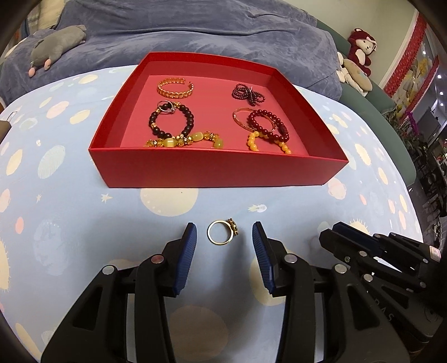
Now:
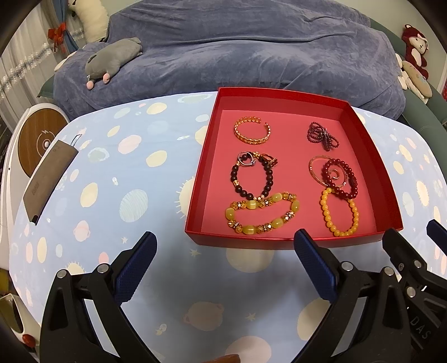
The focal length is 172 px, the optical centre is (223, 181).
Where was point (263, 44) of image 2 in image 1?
[202, 35]
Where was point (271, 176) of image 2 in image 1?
[192, 119]
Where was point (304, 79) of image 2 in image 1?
hidden
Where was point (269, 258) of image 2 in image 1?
[192, 198]
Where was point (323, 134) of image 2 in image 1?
[249, 92]
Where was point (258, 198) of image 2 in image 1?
[176, 137]
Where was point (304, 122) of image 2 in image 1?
[230, 84]
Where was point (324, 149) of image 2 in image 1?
[250, 104]
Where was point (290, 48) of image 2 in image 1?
[228, 40]
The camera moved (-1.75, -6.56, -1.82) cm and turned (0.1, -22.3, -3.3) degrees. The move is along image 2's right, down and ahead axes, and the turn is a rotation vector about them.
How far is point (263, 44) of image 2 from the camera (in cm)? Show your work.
In image 1: (202, 35)
Lens distortion: too large to triangulate
Estimated depth ~ 68.8 cm
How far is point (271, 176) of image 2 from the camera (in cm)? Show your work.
In image 1: (192, 119)
Lens distortion: small
With the camera's turn undone = (192, 119) rotated by (-0.1, 22.3, 3.3) degrees = (263, 119)
Parallax in y = 119 - 176 = -57 px
Pixels from centre = 119 - 181 = -62 px
Depth = (focal length * move down - pixels from centre * move ahead) / parallax = (172 * (-6.56) - (-62) * (-1.82)) / (-57) = (-1128.32 - 112.84) / (-57) = -1241.16 / (-57) = 21.8 cm
